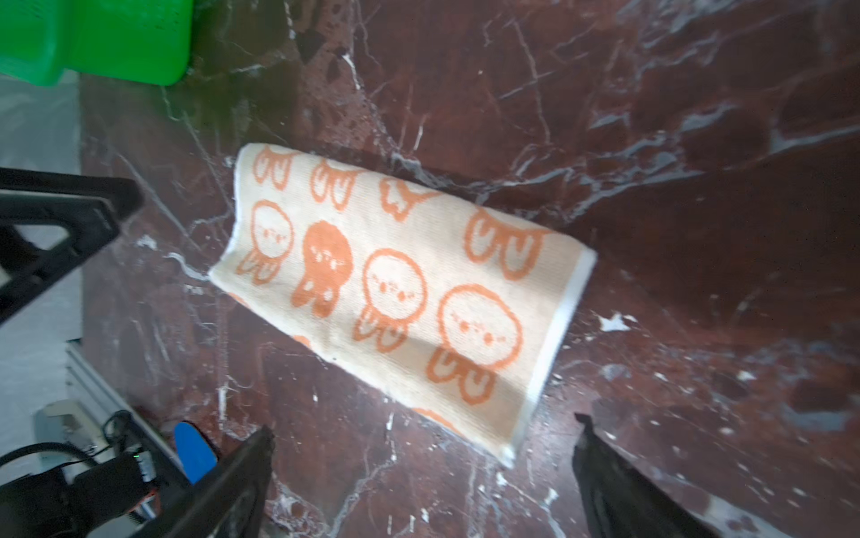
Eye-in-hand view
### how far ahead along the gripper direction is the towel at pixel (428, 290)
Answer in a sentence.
The towel at pixel (428, 290) lies ahead of the gripper tips, along the gripper axis, by 98 mm.

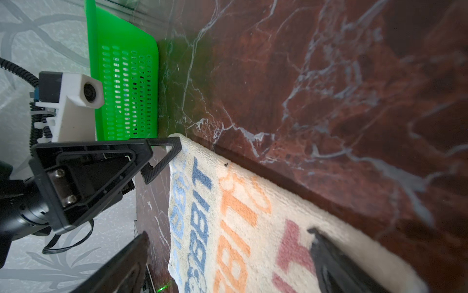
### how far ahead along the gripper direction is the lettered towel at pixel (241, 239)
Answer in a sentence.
The lettered towel at pixel (241, 239) lies ahead of the gripper tips, along the gripper axis, by 32 mm.

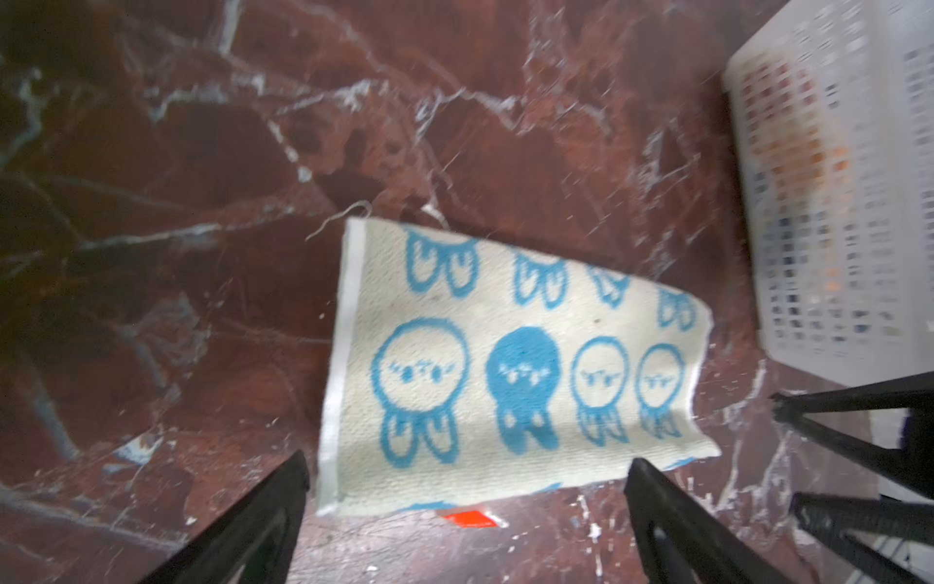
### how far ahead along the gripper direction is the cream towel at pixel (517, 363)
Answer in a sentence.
The cream towel at pixel (517, 363) lies ahead of the gripper tips, along the gripper axis, by 85 mm.

